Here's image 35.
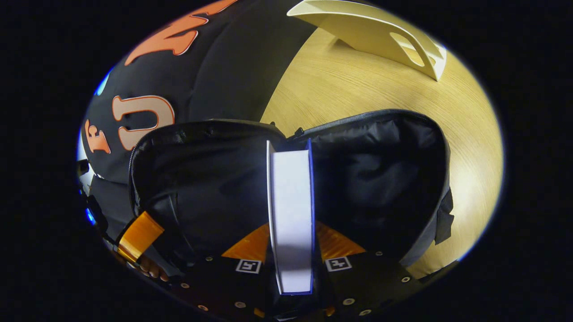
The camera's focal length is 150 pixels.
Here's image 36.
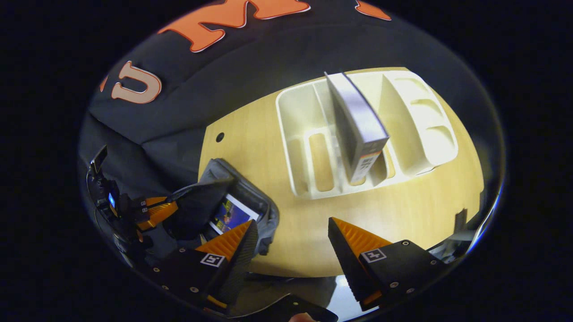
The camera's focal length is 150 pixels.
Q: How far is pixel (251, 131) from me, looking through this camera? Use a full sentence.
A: By my estimate, pixel (251, 131) is 21.4 inches from the camera.
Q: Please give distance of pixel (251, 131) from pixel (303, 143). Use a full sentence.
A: Pixel (303, 143) lies at a distance from pixel (251, 131) of about 10.1 inches.
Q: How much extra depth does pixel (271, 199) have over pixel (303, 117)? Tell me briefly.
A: The extra depth of pixel (271, 199) over pixel (303, 117) is 2.6 inches.
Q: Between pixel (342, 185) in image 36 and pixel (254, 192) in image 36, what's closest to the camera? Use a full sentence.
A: Depth-wise, of pixel (342, 185) in image 36 and pixel (254, 192) in image 36, the nearer is pixel (342, 185) in image 36.
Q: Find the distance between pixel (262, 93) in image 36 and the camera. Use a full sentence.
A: In camera coordinates, pixel (262, 93) in image 36 has a depth of 21.9 inches.
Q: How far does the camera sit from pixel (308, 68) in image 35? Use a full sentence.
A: Pixel (308, 68) in image 35 appears at a camera distance of 13.4 inches.
